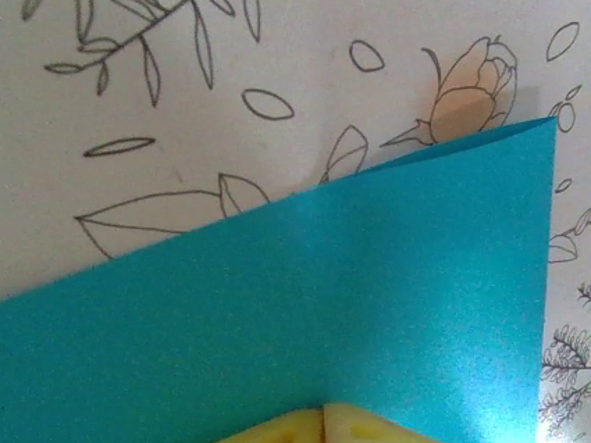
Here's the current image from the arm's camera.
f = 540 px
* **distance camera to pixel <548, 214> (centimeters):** 9.8
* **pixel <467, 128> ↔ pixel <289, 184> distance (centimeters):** 3.2
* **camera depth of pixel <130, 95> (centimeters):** 6.2
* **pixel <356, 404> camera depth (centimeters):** 9.3
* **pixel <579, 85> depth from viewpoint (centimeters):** 9.5
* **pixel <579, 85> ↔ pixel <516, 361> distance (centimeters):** 5.5
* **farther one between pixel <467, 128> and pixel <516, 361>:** pixel <516, 361>
